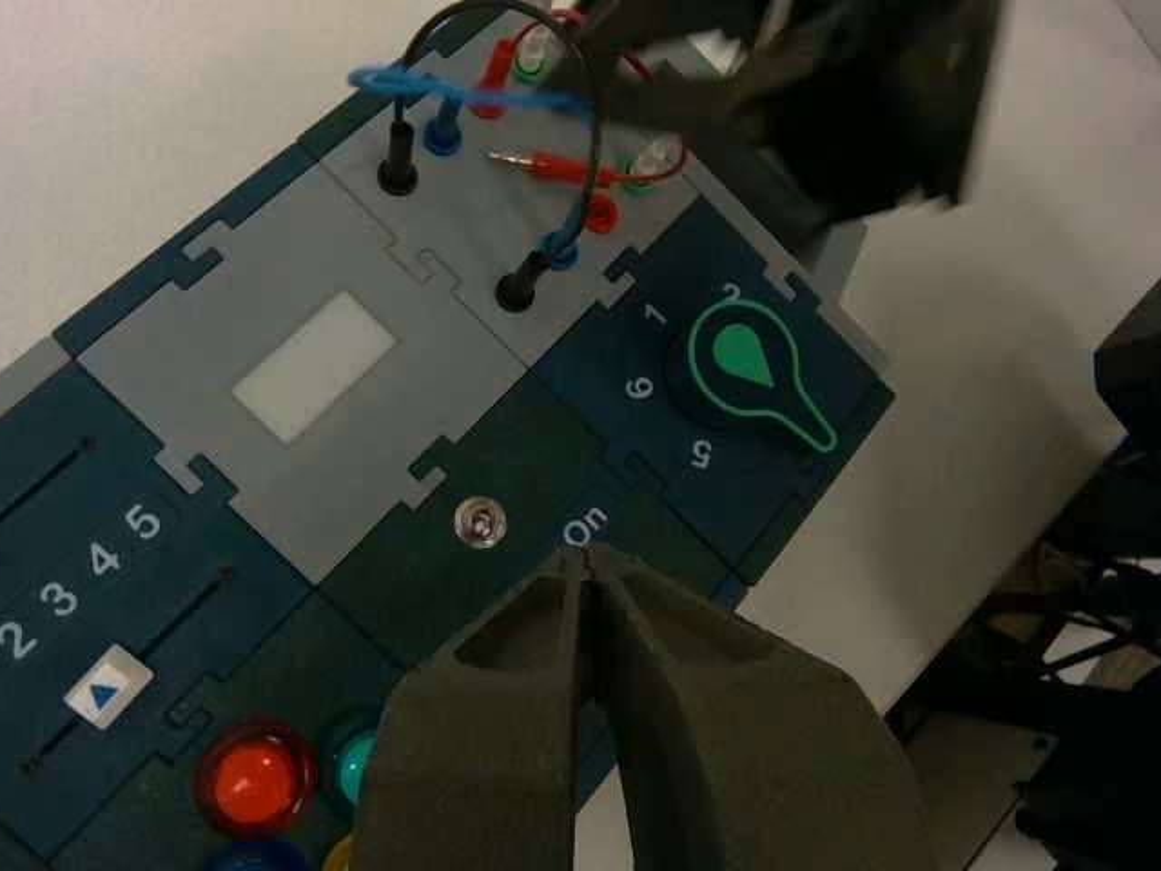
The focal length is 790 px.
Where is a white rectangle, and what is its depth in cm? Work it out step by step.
Position in the image: (314, 369)
Opposite edges: (257, 419), (370, 314)
Size in pixels = √((370 - 257)² + (419 - 314)²) = 154 px
Real size ≈ 4.9 cm
Depth = focal length · real size / size in pixels = 790 · 4.9 / 154 = 25.1 cm
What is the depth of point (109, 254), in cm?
32.4
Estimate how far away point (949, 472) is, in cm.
37.7
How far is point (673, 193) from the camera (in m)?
0.29
